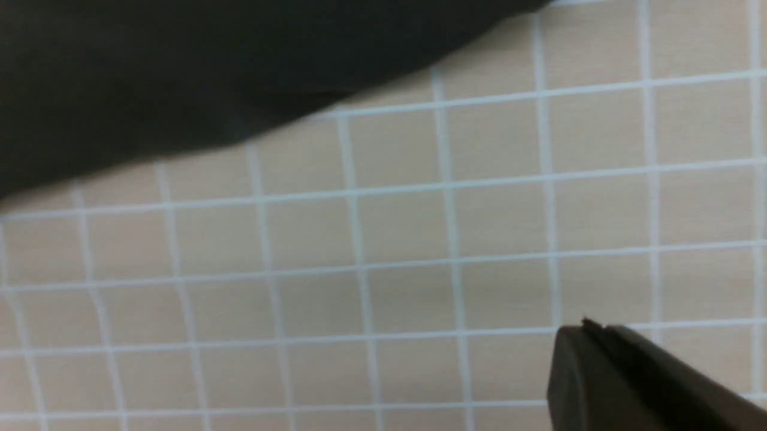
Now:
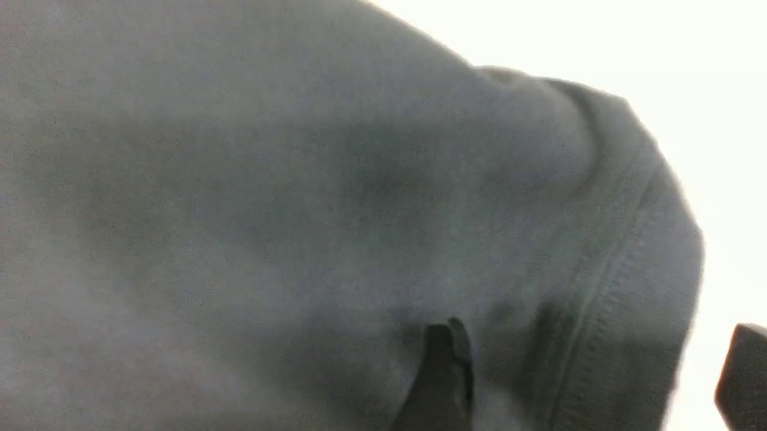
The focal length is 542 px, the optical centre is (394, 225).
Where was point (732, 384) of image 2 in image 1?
on the gripper
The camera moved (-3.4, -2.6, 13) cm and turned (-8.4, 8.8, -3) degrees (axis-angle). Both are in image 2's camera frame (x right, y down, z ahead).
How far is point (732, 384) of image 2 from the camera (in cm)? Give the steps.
Match in image 1: it moves with the camera, so can't triangulate
Estimated depth ≈ 10.7 cm
